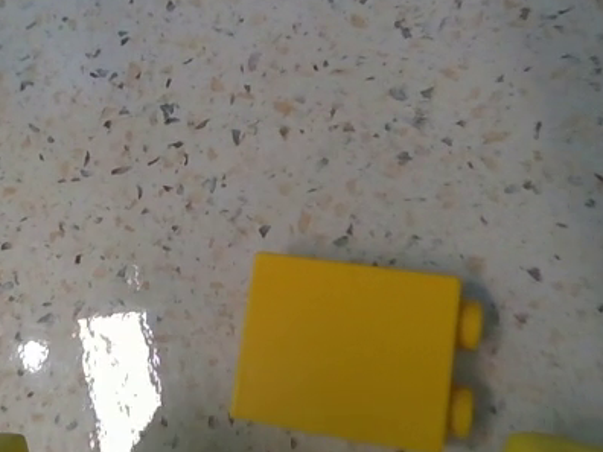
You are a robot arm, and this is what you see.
1. I want the one farther from the camera, the surface at 5,11 or the surface at 389,248.
It would be the surface at 5,11.
2. I want the one farther from the camera, the surface at 185,22 or the surface at 375,448.
It would be the surface at 185,22.
3. Between the surface at 185,22 and the surface at 160,108, how far is it?
It comes to 23 mm.
4. How much distance separates the camera from the surface at 378,113?
Approximately 134 mm.
5. Tell me the distance between the surface at 389,248 and the surface at 375,448.
Around 40 mm.
6. Is the surface at 160,108 more distant from the camera than 300 mm?
nope
7. Can you tell how far the surface at 148,323 is from the camera?
Maybe 129 mm.
8. How far apart are the surface at 5,11 and the surface at 148,323 in real space, point to point?
Around 93 mm.
